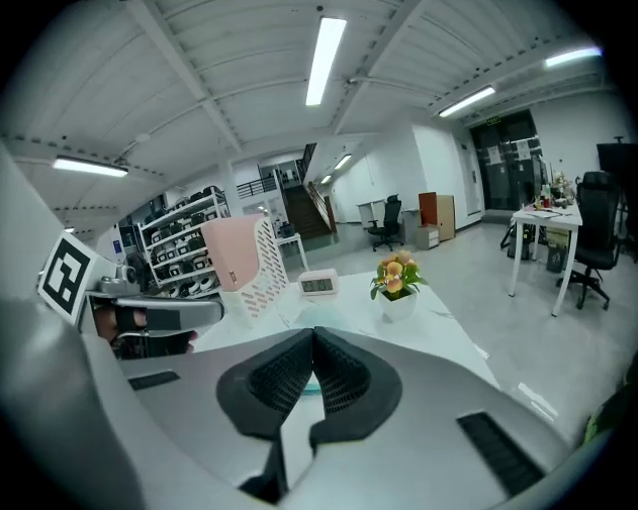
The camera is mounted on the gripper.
The extra depth of the surface at (264, 199) over the pouch seen at (323, 316) is 4.05m.
The surface at (296, 270) and the pouch seen at (323, 316) sit about 2.58m from each other.
Ranking the surface at (329, 249) and the surface at (437, 198) by depth, the farther comes out as the surface at (329, 249).
Weighing the surface at (320, 179) against the surface at (296, 270) for camera distance, the nearer is the surface at (296, 270).
Measured point to point, the surface at (320, 179) and the surface at (391, 122) are 2.77m apart.
In this image, the depth of the surface at (423, 160) is roughly 2.28m.
A string stretched from the surface at (329, 249) to the surface at (423, 160) would measure 2.82m.
A straight line from the surface at (264, 199) to the surface at (437, 198) would be 4.41m long.
